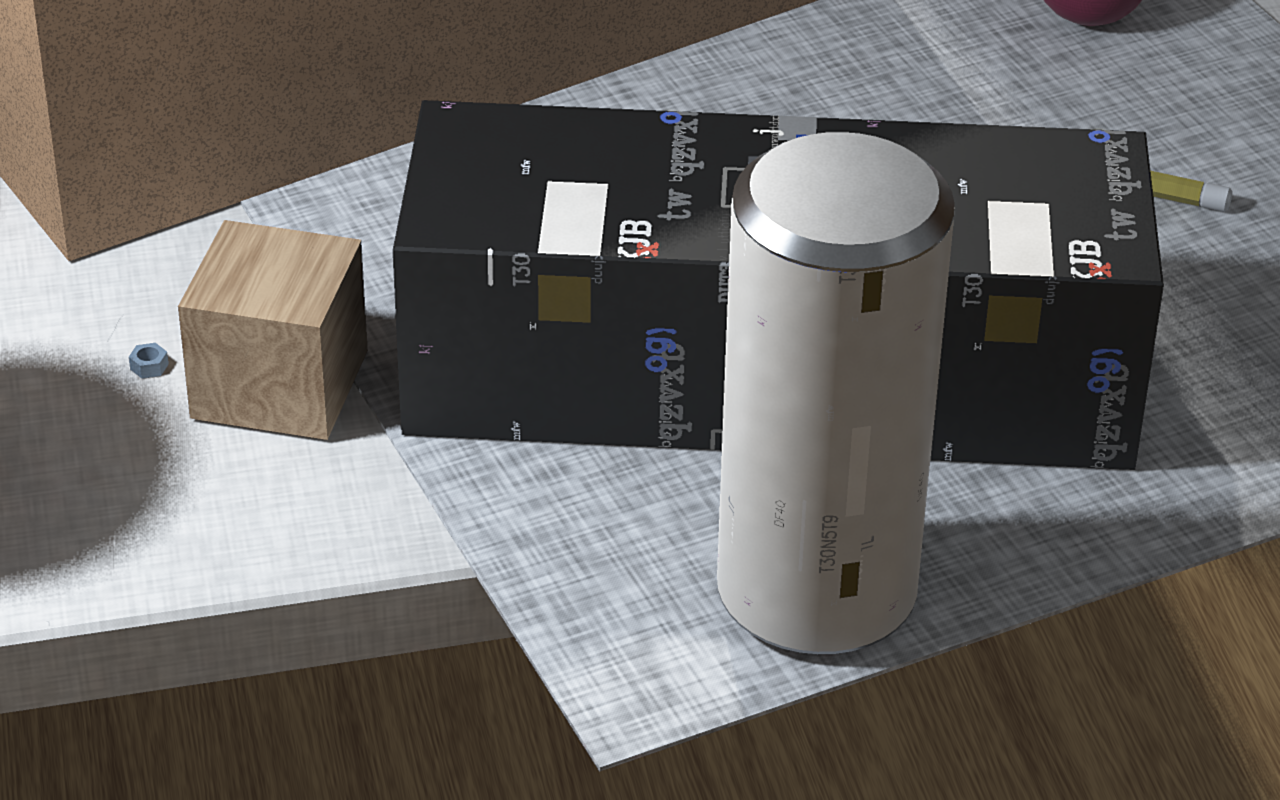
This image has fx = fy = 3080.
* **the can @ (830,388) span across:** 5 centimeters.
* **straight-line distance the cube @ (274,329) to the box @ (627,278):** 10 centimeters.
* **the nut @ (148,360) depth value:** 89 centimeters.
